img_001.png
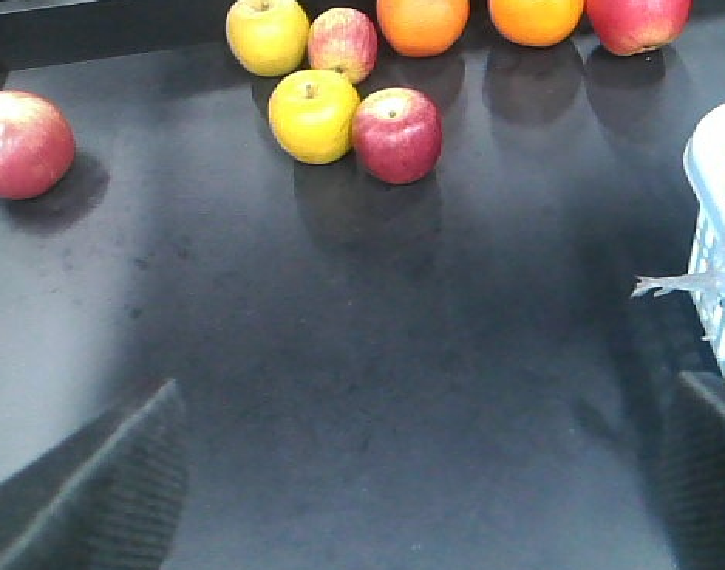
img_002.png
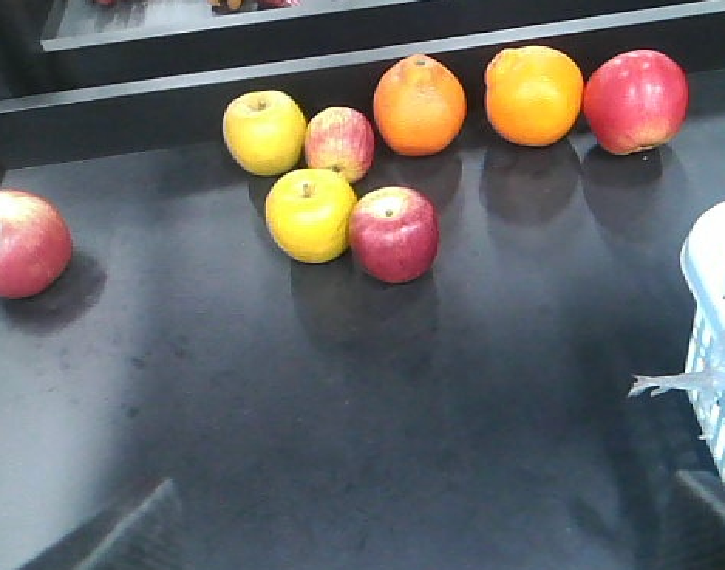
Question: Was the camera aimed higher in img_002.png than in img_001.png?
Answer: Yes

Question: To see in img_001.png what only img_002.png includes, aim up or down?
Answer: Up

